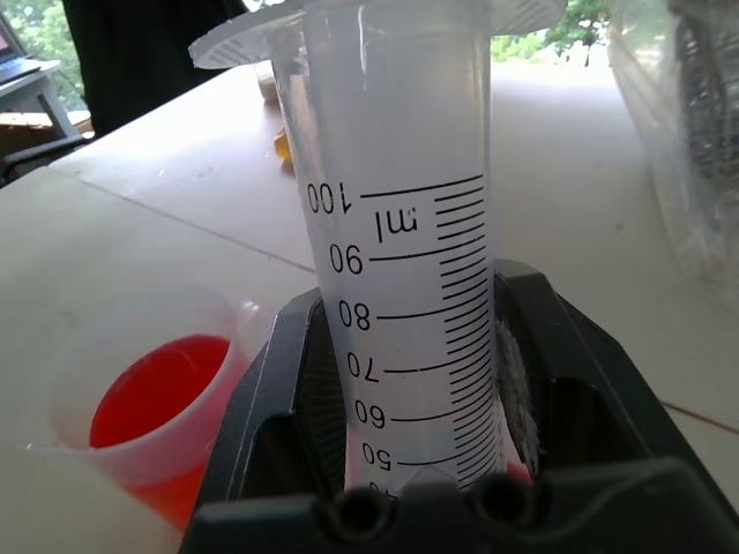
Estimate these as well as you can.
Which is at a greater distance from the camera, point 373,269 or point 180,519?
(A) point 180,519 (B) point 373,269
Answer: (A) point 180,519
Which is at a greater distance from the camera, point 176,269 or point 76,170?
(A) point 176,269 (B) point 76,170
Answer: (B) point 76,170
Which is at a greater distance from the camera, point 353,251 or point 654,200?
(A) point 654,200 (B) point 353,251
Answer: (A) point 654,200
